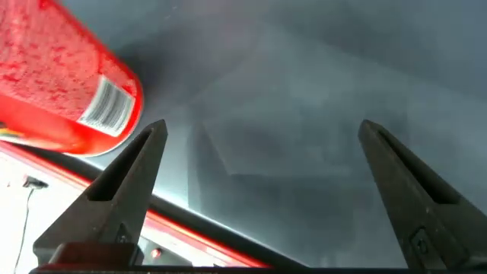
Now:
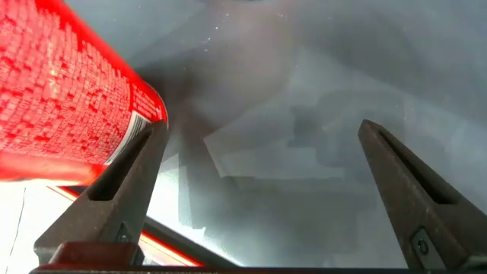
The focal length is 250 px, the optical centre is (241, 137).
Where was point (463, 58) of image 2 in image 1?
[403, 17]
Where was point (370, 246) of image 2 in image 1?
[319, 191]
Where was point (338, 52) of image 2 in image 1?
[287, 19]
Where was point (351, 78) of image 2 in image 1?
[300, 41]
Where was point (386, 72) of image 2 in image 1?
[331, 34]
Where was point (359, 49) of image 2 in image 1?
[306, 14]
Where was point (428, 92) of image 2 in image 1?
[371, 49]
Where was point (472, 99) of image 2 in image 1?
[412, 53]
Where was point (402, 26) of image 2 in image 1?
out of view
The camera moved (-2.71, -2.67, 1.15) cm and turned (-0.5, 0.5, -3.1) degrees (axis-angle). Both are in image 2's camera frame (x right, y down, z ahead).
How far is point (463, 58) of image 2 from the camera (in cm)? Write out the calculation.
Match in image 1: (403, 17)
Lens distortion: small
With the camera's turn undone = (403, 17) rotated by (0.5, -0.5, 3.1) degrees = (407, 24)
Parallax in x = 407 - 463 = -56 px
Pixels from centre = 407 - 241 = 166 px
Depth = (focal length × move right - pixels from centre × move ahead) / parallax = (250 × (-2.71) - 166 × 1.15) / (-56) = (-677.5 - 190.9) / (-56) = -868.4 / (-56) = 15.5 cm
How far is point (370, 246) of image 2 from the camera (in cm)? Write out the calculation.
Match in image 1: (319, 191)
Lens distortion: small
With the camera's turn undone = (319, 191) rotated by (0.5, -0.5, 3.1) degrees = (314, 193)
Parallax in x = 314 - 370 = -56 px
Pixels from centre = 314 - 241 = 73 px
Depth = (focal length × move right - pixels from centre × move ahead) / parallax = (250 × (-2.71) - 73 × 1.15) / (-56) = (-677.5 - 83.95) / (-56) = -761.45 / (-56) = 13.6 cm
